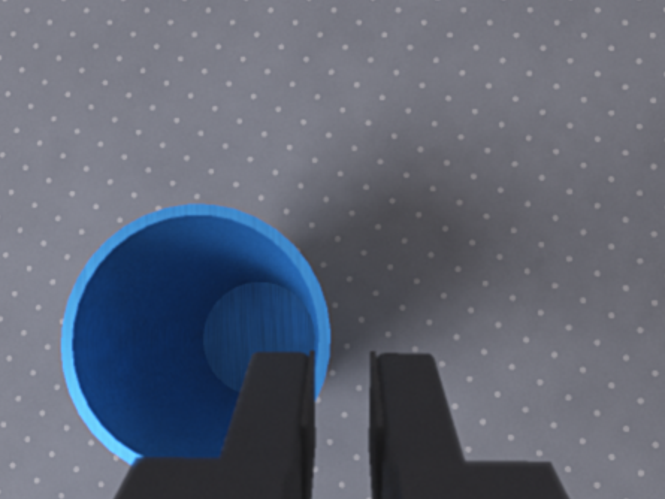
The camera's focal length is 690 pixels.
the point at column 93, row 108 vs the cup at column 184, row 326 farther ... The point at column 93, row 108
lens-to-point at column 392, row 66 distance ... 0.292 m
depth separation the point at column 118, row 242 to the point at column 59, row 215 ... 0.105 m
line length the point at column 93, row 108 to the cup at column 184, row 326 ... 0.110 m
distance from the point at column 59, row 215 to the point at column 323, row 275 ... 0.117 m
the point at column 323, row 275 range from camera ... 0.283 m
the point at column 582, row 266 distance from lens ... 0.275 m
